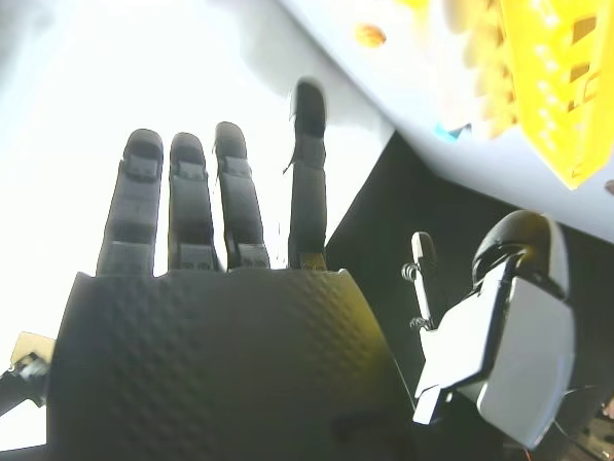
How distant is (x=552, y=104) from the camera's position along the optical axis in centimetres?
26.6

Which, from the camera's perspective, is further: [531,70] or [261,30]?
[261,30]

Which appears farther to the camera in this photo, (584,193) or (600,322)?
(600,322)

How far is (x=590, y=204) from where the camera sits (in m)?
0.519

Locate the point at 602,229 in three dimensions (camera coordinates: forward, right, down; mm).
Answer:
(583, 551, -2)

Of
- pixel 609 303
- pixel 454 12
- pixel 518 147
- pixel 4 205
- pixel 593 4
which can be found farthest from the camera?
pixel 609 303

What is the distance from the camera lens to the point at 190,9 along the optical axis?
0.400 meters

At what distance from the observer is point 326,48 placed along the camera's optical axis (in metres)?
0.527

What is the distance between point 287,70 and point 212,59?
4.79 inches

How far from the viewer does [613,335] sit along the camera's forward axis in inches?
30.29

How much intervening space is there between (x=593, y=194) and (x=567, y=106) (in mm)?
337

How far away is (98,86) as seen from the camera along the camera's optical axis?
1.216 ft

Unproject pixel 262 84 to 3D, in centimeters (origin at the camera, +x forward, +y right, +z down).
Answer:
(48.7, -6.5, -21.4)

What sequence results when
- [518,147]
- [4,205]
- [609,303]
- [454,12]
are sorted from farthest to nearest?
1. [609,303]
2. [518,147]
3. [4,205]
4. [454,12]

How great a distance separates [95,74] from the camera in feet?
1.200

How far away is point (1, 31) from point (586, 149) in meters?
0.565

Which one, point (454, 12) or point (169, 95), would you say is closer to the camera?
point (454, 12)

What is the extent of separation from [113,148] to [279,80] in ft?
0.839

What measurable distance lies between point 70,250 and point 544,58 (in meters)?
0.511

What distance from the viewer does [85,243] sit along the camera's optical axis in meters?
0.401

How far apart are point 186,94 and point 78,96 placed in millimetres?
121

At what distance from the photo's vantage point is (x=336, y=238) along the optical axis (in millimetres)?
732

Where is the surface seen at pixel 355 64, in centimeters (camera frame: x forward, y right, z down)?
(51.6, 7.6, -26.0)
